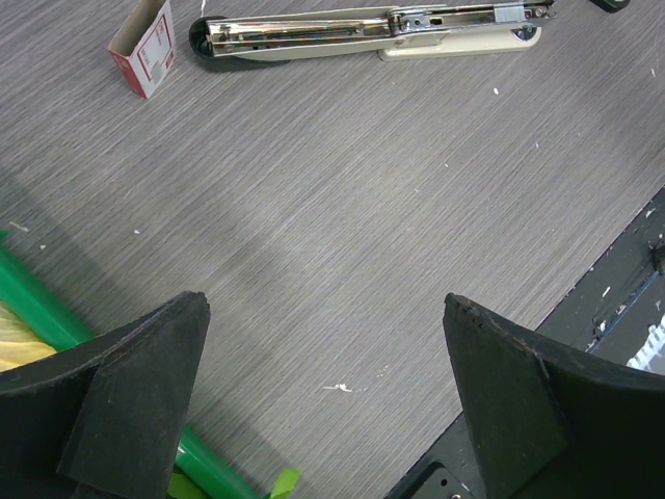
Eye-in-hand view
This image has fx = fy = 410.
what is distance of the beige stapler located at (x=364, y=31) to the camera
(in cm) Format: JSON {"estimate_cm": 28.8}
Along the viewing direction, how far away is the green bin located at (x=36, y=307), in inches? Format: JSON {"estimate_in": 8.0}
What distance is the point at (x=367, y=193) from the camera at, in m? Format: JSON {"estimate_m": 0.318}
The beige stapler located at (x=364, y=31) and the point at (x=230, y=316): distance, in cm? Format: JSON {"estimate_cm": 22.4}
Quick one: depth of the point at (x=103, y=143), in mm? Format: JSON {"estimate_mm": 263}
